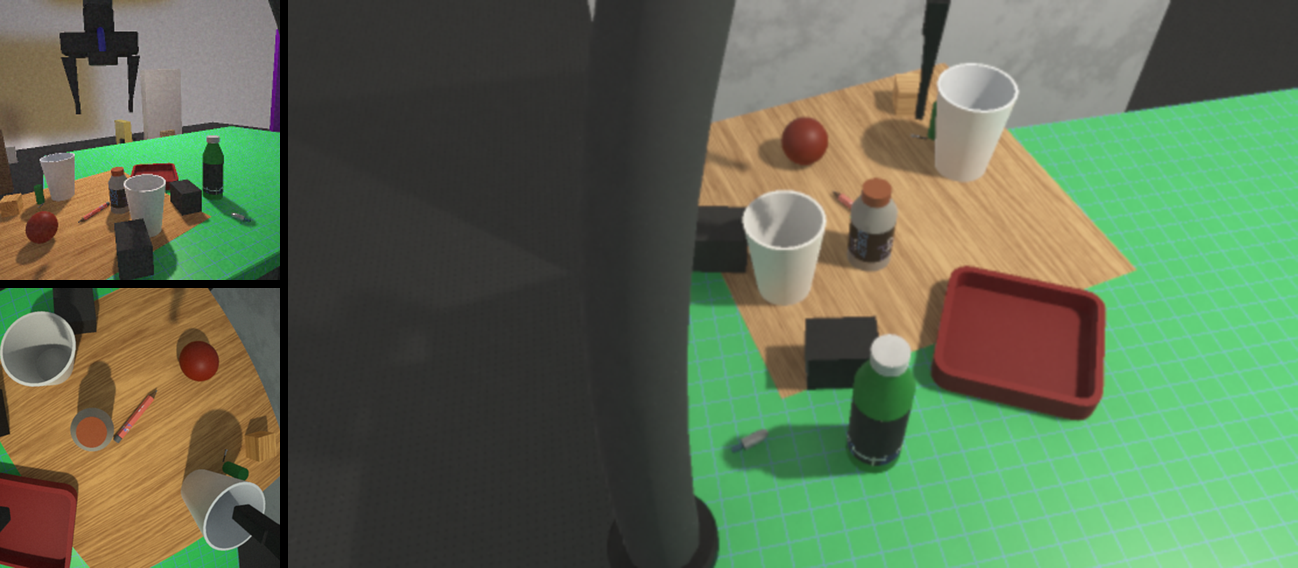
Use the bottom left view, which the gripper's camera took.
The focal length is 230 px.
What's the depth to the ball seen at (199, 361) (cm)? Answer: Roughly 28.1 cm
What's the depth to the bottle seen at (92, 429) (cm)? Answer: Roughly 21.7 cm
What's the depth to the box seen at (76, 308) (cm)? Answer: Roughly 25.0 cm
